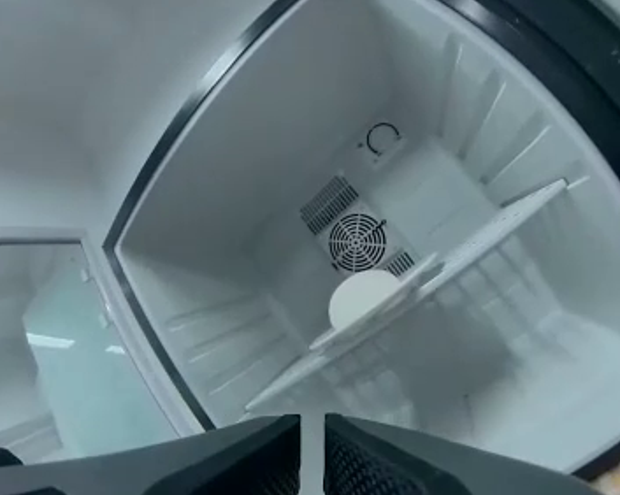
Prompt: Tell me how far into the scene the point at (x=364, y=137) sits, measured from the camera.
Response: 37.0 centimetres

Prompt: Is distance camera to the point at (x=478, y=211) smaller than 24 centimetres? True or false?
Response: False

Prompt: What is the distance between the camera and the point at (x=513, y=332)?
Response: 29.1 centimetres

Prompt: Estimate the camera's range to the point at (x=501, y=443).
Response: 17.1 centimetres

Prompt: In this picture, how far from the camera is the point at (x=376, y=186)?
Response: 36.4 centimetres

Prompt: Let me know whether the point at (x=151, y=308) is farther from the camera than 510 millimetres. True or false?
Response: False

